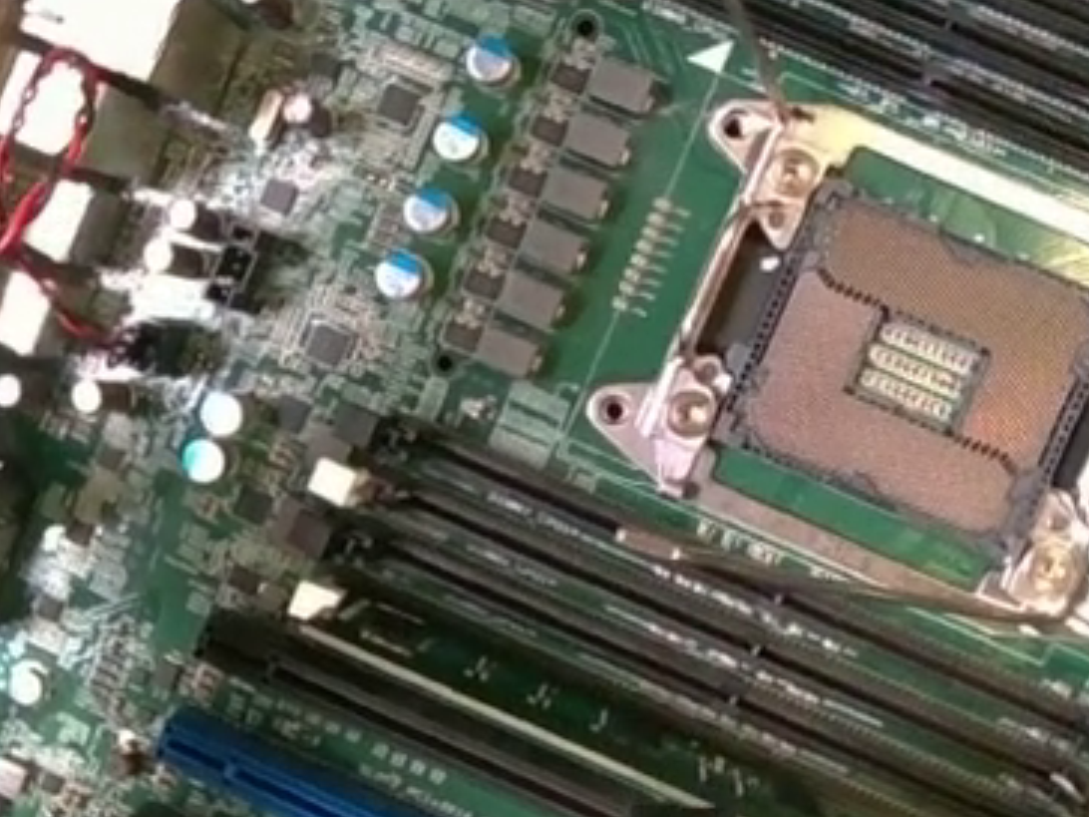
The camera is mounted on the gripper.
Find the true width of the processor socket at column 916, row 375. [m] Round it.
about 0.06 m
Tell me how far into the scene the processor socket at column 916, row 375 sits, measured from the camera. [m] Round it.
about 0.21 m
